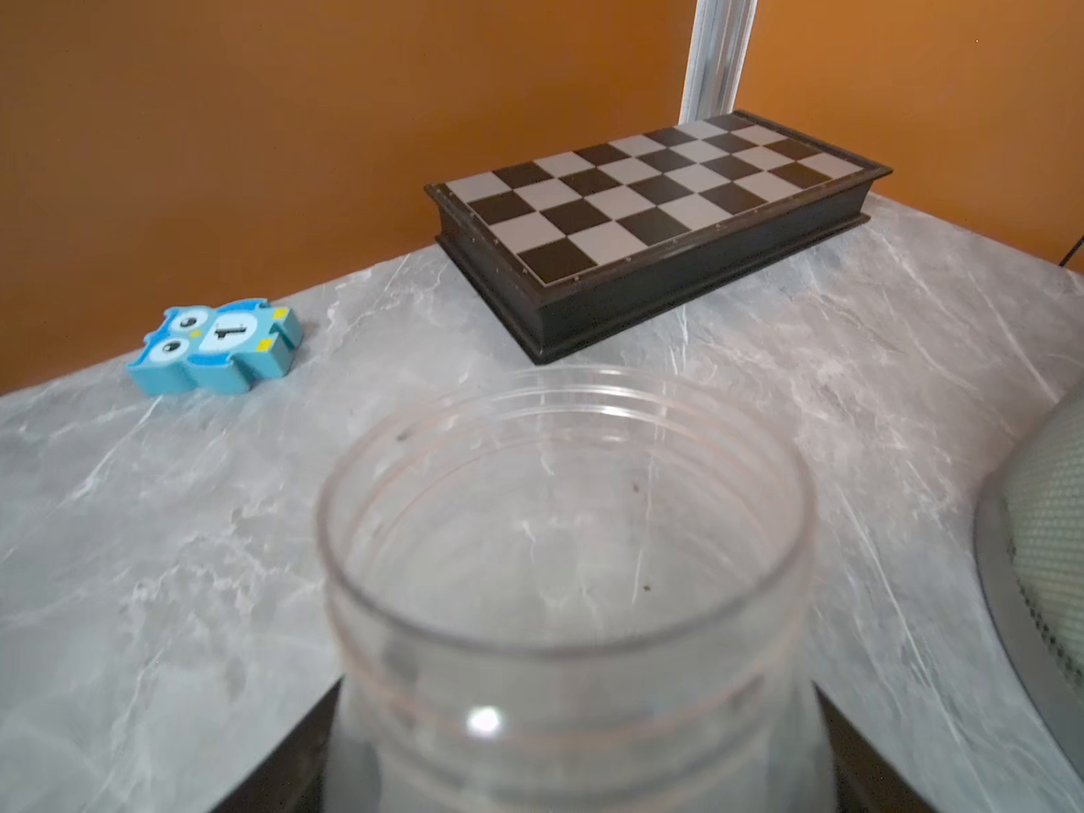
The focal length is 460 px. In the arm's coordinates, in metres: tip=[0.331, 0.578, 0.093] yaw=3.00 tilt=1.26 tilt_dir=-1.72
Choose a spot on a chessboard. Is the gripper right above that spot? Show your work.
Chessboard: pixel (586, 238)
Where the gripper would land: (575, 740)
Error right in the image: about 0.005 m
Error up in the image: about 0.227 m
Image right, in the arm's axes = (cos(yaw), sin(yaw)) = (cos(3.00), sin(3.00)) = (-0.990, 0.141)
Image up, in the arm's axes = (-sin(yaw), cos(yaw)) = (-0.141, -0.990)
Move = error right * image right + error up * image up = 0.005 * (-0.990, 0.141) + 0.227 * (-0.141, -0.990) = (-0.037, -0.224) m
Target = tip + move = (0.331, 0.578) + (-0.037, -0.224) = (0.294, 0.354) m
Length of the move = sqrt((-0.037)^2 + (-0.224)^2) = 0.227 m
Lined up (within 0.02 m)? 0.227 >= 0.02, so no
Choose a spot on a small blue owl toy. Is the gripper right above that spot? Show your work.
Small blue owl toy: pixel (211, 348)
Where the gripper would land: (575, 740)
Error right in the image: about -0.189 m
Error up in the image: about 0.151 m
Image right, in the arm's axes = (cos(yaw), sin(yaw)) = (cos(3.00), sin(3.00)) = (-0.990, 0.141)
Image up, in the arm's axes = (-sin(yaw), cos(yaw)) = (-0.141, -0.990)
Move = error right * image right + error up * image up = -0.189 * (-0.990, 0.141) + 0.151 * (-0.141, -0.990) = (0.166, -0.176) m
Target = tip + move = (0.331, 0.578) + (0.166, -0.176) = (0.497, 0.402) m
Length of the move = sqrt(0.166^2 + (-0.176)^2) = 0.242 m
Lined up (within 0.02 m)? 0.242 >= 0.02, so no
